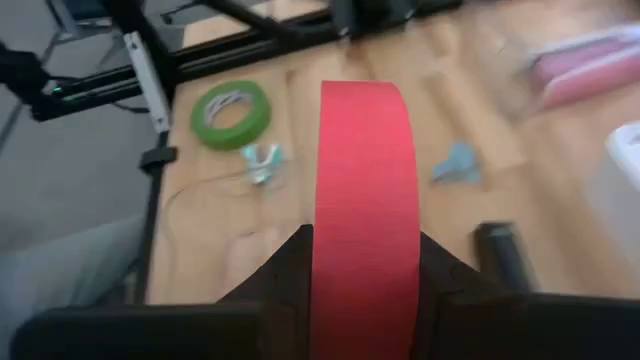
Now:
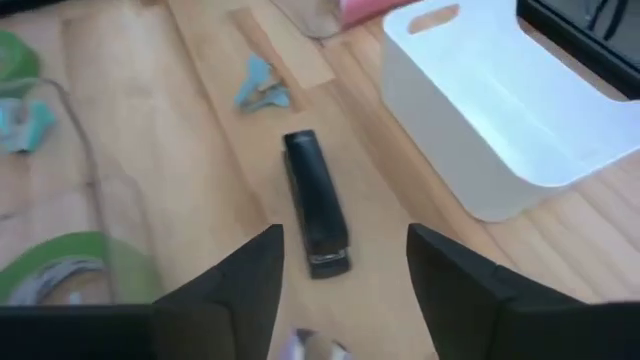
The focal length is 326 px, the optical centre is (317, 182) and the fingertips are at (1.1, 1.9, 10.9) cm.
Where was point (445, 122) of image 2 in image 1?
out of view
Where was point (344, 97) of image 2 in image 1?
[536, 182]
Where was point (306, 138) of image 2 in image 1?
[503, 233]
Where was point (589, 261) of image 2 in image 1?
out of view
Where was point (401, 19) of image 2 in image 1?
[630, 133]
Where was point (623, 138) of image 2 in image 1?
out of view
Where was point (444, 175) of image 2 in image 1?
out of view
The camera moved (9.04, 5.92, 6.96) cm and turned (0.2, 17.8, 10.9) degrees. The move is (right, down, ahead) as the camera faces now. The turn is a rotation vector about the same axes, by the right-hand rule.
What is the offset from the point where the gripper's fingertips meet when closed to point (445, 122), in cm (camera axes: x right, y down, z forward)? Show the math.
In image 1: out of view, so can't triangulate
Depth ≈ 24.7 cm
Right of the camera = (x - centre x) * depth / focal length = (445 - 317) * 24.7 / 326 = 9.7 cm
Down from the camera = (y - centre y) * depth / focal length = (122 - 182) * 24.7 / 326 = -4.5 cm
From the fingertips = (right, down, depth) - fingertips = (9.7, -4.5, 24.7) - (1.1, 1.9, 10.9) = (8.6, -6.4, 13.8) cm
Between the fingers? no
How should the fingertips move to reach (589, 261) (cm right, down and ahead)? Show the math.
In image 1: out of view, so can't triangulate
Depth ≈ 25.2 cm
Right of the camera ≈ 21.4 cm
Down from the camera ≈ 6.2 cm
From the fingertips = (right, down, depth) - fingertips = (21.4, 6.2, 25.2) - (1.1, 1.9, 10.9) = (20.3, 4.3, 14.3) cm
Between the fingers? no
